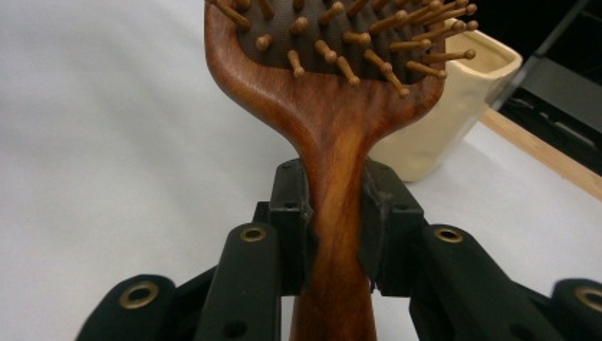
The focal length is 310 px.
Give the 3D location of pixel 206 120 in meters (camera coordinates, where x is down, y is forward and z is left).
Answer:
(-0.044, 0.270, 0.082)

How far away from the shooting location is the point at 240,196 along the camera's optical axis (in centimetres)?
22.5

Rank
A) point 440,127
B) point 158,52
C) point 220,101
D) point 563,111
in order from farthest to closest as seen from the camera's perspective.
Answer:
point 563,111, point 158,52, point 220,101, point 440,127

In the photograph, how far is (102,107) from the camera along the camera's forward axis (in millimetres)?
253

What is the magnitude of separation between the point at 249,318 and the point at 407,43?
3.11 inches

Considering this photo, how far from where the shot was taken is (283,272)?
0.242 feet

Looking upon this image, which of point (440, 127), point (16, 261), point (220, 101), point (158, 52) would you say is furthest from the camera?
point (158, 52)

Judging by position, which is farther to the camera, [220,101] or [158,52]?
[158,52]

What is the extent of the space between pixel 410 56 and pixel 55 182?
0.735 feet

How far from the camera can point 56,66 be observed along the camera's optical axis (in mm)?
273

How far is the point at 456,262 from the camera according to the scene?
0.06m

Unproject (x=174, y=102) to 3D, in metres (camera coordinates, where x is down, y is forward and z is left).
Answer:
(-0.060, 0.275, 0.112)

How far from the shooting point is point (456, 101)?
20.4 centimetres

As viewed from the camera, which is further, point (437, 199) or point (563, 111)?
point (563, 111)

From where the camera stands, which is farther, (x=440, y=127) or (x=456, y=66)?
(x=440, y=127)

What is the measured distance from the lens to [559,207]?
29.9 cm

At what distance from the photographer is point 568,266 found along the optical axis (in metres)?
0.25

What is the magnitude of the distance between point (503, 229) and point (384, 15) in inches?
9.61

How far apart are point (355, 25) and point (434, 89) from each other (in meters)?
0.03

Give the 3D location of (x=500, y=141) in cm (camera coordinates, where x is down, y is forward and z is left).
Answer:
(-3.3, 35.6, -22.9)

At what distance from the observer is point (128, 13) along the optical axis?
35.9cm

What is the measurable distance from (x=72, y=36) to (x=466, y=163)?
41.2cm

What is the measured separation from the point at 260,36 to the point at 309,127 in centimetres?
2.7
